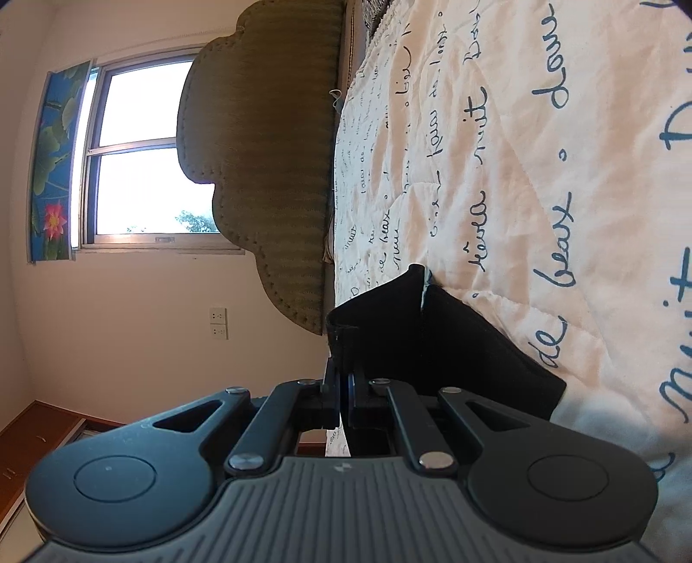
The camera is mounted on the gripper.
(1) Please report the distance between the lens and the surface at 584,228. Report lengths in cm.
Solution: around 8.9cm
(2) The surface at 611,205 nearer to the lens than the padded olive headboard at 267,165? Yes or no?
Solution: yes
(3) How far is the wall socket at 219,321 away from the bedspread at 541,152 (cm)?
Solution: around 166.1cm
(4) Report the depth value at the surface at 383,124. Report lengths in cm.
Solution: around 29.8cm
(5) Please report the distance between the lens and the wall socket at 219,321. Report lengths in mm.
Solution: around 1579mm
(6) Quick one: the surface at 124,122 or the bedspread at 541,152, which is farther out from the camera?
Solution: the surface at 124,122
